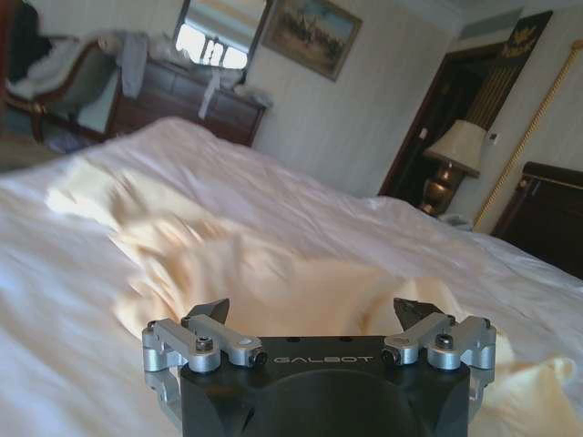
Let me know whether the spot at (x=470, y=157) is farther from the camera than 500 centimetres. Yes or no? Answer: no
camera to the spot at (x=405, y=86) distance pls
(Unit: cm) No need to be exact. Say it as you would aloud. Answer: three hundred seventy-seven centimetres
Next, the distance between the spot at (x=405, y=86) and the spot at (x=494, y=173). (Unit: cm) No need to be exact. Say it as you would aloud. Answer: one hundred sixty-three centimetres
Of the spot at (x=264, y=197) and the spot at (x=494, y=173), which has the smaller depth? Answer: the spot at (x=264, y=197)
